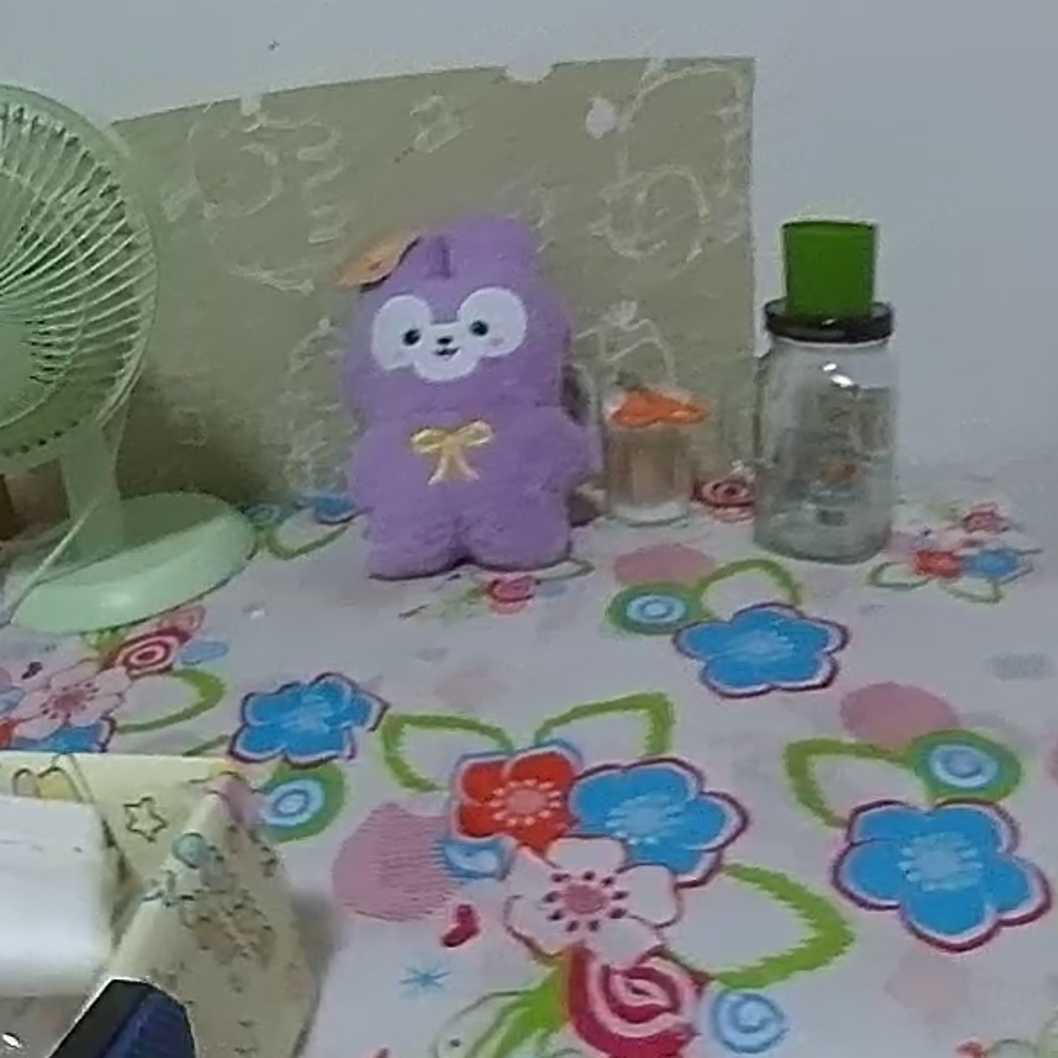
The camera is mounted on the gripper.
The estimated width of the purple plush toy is 13 centimeters.
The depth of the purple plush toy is 60 centimeters.
